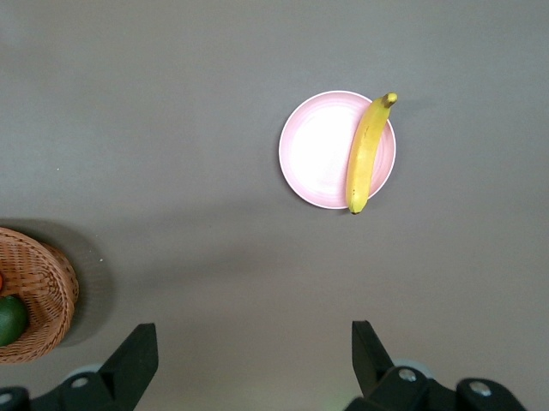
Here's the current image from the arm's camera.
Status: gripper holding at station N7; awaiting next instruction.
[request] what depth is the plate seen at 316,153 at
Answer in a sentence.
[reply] The depth is 0.572m.
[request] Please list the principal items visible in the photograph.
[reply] Banana, plate, basket with produce, gripper fingers
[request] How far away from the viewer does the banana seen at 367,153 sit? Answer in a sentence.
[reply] The camera is 0.531m from the banana seen at 367,153.
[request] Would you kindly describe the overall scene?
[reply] A yellow banana rests across a round pink plate on a plain grey surface. At the left edge, a brown basket is partly in view, holding a dark green item and a sliver of something red. Two black gripper fingers extend into the frame from the bottom.
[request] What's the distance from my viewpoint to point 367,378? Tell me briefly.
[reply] Approximately 0.124m.
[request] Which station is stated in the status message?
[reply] N7
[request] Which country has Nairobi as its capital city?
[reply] Kenya
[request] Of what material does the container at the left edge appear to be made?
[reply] Woven wicker or a similar material
